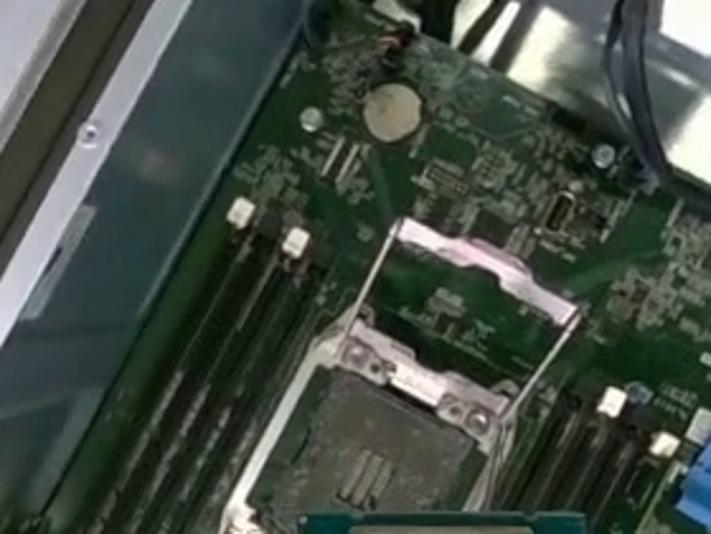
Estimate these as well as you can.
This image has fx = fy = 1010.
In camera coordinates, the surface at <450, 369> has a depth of 0.34 meters.
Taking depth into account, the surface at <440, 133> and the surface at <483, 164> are 0.02 meters apart.
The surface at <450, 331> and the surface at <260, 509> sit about 0.09 meters from each other.
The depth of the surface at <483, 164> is 0.34 meters.
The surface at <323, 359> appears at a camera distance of 0.34 meters.
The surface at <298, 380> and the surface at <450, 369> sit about 0.05 meters from each other.
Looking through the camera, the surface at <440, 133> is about 0.35 meters away.
